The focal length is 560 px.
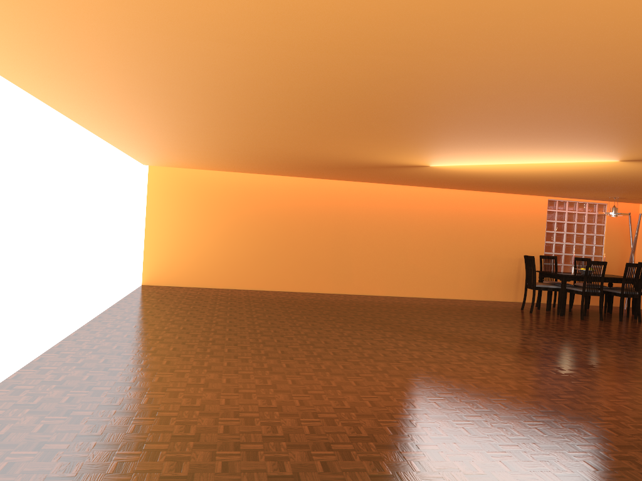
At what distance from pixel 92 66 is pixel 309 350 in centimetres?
277

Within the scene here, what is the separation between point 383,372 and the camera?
399cm

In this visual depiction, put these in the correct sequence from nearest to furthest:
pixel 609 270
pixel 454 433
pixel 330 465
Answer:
pixel 330 465 → pixel 454 433 → pixel 609 270

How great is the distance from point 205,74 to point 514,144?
2420 millimetres

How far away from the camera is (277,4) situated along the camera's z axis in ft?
5.79

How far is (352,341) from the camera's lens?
16.6ft

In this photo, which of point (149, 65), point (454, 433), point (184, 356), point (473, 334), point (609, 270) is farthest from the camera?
point (609, 270)

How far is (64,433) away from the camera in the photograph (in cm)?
254

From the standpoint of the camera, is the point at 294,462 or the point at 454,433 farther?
the point at 454,433

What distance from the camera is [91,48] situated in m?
2.37

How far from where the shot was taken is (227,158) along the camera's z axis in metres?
6.16

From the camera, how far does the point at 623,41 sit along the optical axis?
6.19 ft

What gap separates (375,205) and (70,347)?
17.8ft

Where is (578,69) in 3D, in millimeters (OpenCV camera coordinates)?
(1033, -686, 2232)

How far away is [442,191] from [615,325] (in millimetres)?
3112

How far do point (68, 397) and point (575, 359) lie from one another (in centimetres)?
407

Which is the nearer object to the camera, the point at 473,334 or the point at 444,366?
the point at 444,366

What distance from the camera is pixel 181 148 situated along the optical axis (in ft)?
18.2

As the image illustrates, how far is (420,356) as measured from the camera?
462 centimetres

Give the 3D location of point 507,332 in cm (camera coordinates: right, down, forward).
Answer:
(202, 100, 604)

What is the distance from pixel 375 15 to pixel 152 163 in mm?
6112

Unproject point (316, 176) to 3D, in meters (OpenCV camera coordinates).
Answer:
(-0.06, -0.89, 7.78)
